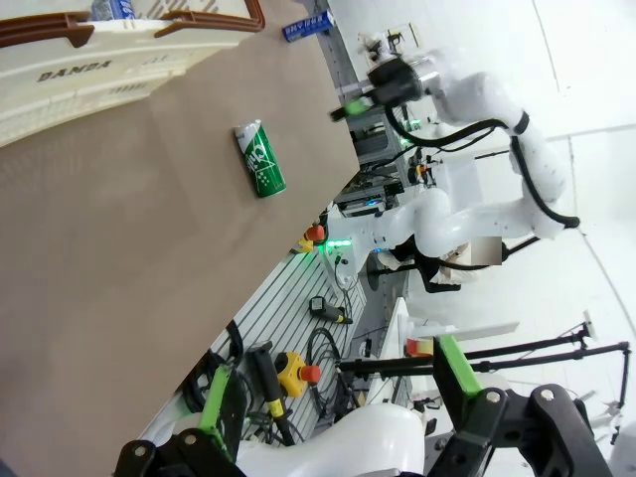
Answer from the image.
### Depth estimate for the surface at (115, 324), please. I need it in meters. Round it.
Roughly 0.36 m.

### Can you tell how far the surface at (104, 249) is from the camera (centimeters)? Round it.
It's roughly 36 cm from the lens.

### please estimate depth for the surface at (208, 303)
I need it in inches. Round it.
Approximately 20 in.

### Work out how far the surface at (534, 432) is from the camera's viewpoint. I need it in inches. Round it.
The depth is 4 in.

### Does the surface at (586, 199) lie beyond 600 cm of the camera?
no

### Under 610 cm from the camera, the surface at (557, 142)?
yes

